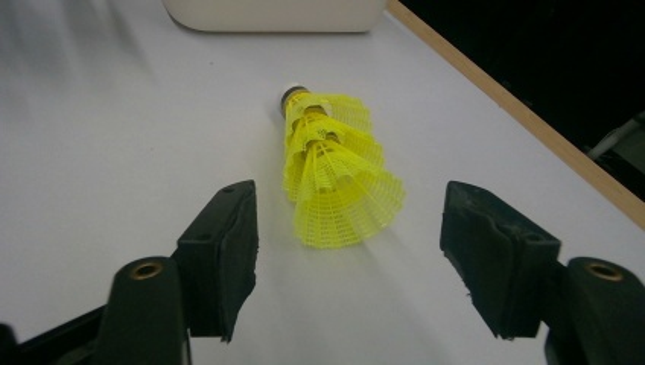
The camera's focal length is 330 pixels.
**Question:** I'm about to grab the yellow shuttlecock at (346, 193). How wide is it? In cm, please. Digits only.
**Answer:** 6.2

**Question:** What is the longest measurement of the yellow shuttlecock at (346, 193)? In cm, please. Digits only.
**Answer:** 10.1

